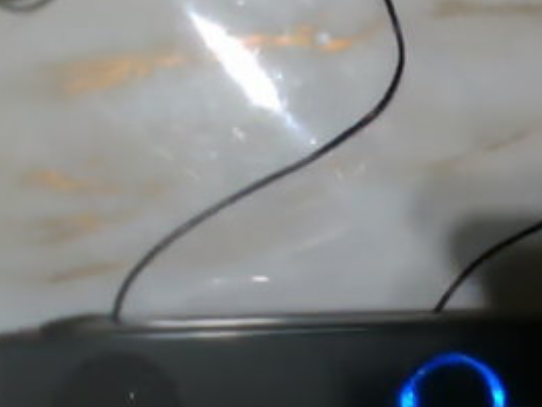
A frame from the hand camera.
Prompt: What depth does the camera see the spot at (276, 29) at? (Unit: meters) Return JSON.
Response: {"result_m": 0.370}

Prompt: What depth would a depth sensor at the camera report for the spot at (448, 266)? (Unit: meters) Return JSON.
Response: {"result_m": 0.370}

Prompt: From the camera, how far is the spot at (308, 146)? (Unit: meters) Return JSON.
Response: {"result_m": 0.371}

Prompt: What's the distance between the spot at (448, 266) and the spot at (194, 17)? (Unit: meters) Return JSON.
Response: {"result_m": 0.140}

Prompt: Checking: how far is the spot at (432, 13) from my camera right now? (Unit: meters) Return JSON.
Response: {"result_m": 0.365}

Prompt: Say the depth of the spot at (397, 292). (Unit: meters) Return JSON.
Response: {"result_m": 0.372}

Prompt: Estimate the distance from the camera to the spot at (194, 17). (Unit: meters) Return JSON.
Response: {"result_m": 0.372}

